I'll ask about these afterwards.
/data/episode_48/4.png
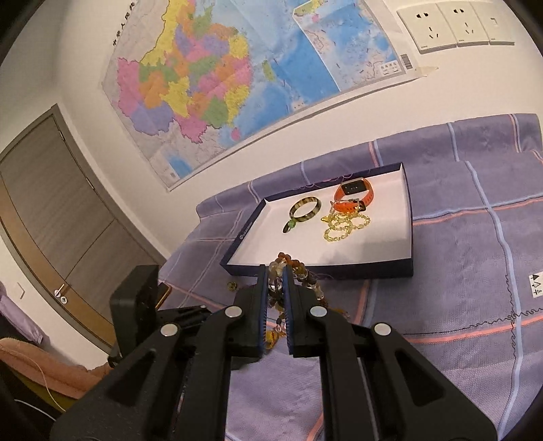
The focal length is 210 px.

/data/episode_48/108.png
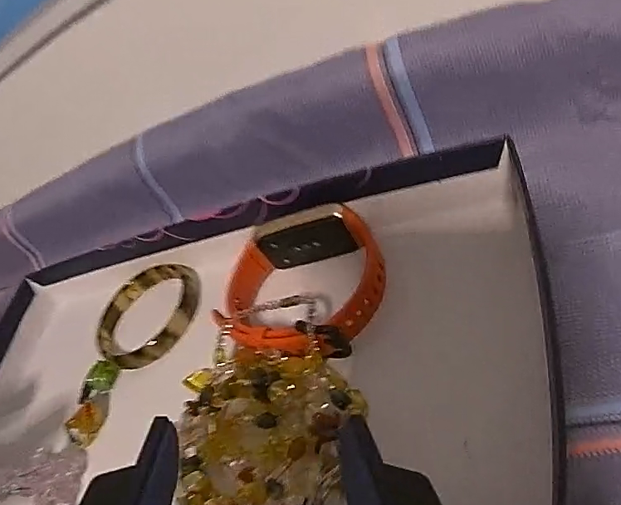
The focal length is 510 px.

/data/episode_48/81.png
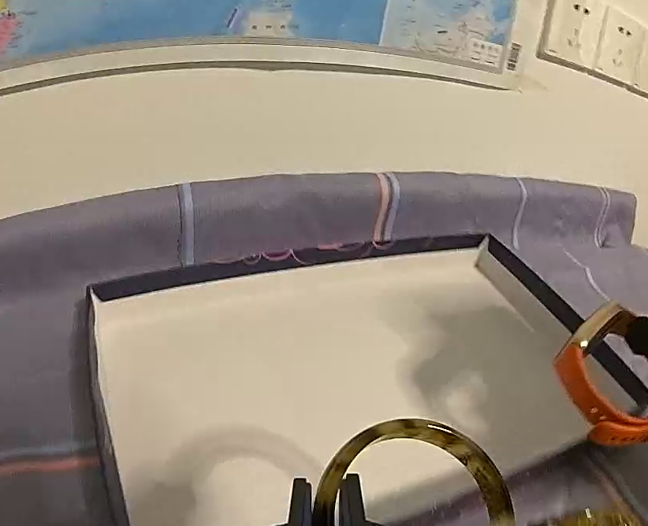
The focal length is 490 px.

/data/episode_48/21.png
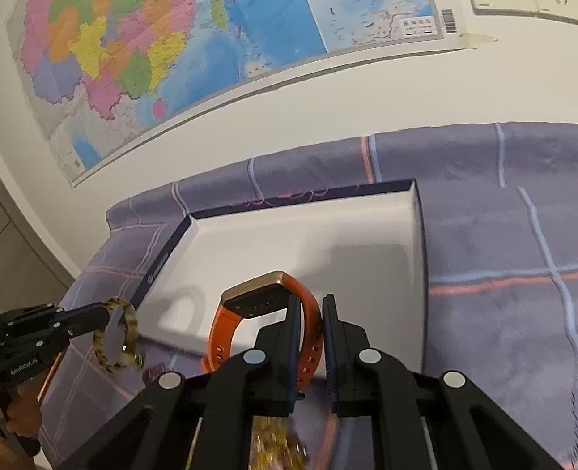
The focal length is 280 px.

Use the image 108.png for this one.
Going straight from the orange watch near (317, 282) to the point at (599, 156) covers 5.4 inches.
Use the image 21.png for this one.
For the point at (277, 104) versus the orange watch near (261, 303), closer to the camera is the orange watch near (261, 303).
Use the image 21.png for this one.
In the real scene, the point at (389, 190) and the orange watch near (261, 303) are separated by 7.1 inches, point to point.
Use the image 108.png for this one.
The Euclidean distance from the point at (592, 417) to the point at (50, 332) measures 12.0 inches.
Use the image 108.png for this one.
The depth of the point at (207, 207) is 12.9 inches.
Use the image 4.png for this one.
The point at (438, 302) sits 5.4 inches from the camera.
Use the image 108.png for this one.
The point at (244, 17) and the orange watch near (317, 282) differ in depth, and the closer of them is the orange watch near (317, 282).
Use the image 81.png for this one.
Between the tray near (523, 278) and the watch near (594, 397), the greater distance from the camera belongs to the tray.
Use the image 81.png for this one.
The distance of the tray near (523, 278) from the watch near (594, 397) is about 7.2 inches.
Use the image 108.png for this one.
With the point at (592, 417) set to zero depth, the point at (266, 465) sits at 1.1 inches.
